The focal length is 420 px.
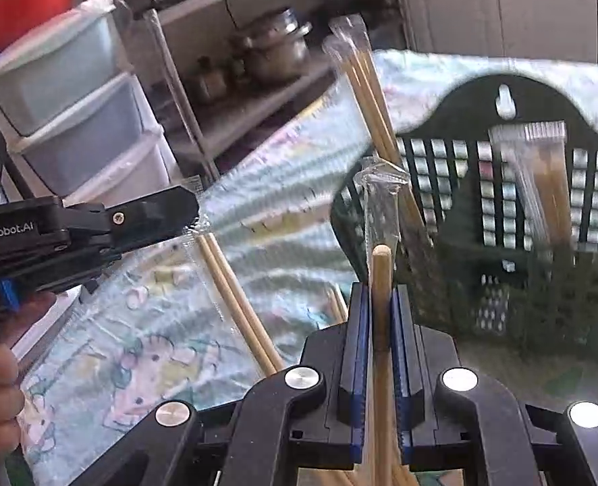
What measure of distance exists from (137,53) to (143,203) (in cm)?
86.1

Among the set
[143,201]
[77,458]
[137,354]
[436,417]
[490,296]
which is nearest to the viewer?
[436,417]

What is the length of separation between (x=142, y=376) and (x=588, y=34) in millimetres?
1695

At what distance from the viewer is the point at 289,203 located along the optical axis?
1.445 feet

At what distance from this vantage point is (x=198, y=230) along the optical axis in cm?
19.1

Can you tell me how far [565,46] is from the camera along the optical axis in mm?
1221

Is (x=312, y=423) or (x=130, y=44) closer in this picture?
(x=312, y=423)

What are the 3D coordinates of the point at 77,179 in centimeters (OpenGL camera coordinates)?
(-48.5, 11.9, -80.1)

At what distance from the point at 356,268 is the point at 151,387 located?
20.5cm

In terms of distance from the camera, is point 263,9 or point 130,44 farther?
point 263,9

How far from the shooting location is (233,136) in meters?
1.034

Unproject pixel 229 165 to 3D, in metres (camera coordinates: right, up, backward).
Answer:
(-0.189, 0.202, -1.083)

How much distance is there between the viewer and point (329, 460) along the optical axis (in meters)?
0.071

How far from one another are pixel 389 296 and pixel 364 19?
1585 millimetres

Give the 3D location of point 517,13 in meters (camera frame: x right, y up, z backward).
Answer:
(0.816, 0.882, -1.255)

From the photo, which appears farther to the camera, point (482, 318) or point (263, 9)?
point (263, 9)

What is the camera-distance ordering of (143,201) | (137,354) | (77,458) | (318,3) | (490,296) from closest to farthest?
(143,201) → (490,296) → (77,458) → (137,354) → (318,3)

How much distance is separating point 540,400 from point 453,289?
91mm

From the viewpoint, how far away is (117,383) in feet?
1.095

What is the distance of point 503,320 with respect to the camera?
0.739 ft

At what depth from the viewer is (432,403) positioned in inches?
2.97

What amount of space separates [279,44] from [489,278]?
1.075 metres

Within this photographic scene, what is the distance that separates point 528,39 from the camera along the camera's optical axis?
4.274 ft
